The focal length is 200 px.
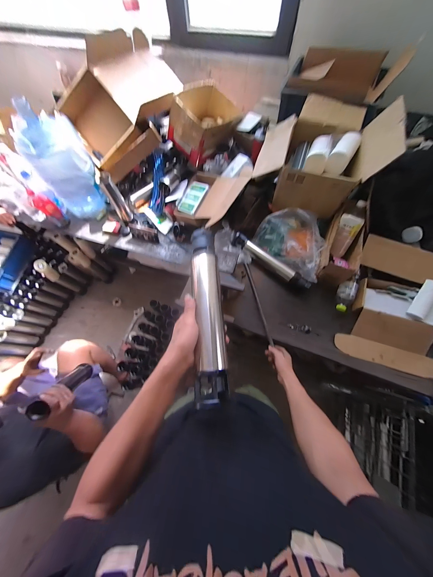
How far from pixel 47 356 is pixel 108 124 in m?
1.626

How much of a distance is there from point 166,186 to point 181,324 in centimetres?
95.8

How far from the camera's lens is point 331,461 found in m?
0.362

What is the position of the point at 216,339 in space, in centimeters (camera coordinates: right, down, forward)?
(0.0, 9.7, 38.3)

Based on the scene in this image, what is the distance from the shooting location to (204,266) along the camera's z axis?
0.443m

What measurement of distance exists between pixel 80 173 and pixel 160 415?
1.210 metres

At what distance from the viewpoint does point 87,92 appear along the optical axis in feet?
3.493

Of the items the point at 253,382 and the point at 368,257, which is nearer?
the point at 368,257

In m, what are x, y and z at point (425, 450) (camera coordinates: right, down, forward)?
(0.884, 0.684, 0.860)

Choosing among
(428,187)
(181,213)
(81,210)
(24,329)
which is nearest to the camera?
(428,187)

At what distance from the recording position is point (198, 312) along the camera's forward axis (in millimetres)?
404

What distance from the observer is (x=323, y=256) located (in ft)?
2.551

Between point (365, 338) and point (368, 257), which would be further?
point (368, 257)

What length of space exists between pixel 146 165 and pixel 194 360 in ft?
4.348

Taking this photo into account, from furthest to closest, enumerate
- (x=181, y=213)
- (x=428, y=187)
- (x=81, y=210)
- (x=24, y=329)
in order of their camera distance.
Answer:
(x=24, y=329), (x=81, y=210), (x=181, y=213), (x=428, y=187)

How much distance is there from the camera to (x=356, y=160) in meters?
0.788

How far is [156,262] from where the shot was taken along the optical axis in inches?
58.50

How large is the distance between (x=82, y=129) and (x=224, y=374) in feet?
5.039

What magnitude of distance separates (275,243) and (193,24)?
4.385ft

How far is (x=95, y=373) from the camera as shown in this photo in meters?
1.078

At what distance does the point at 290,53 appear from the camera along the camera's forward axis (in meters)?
1.079

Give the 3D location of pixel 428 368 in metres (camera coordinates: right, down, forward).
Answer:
(0.716, 0.269, 0.687)

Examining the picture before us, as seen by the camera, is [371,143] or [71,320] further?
[71,320]
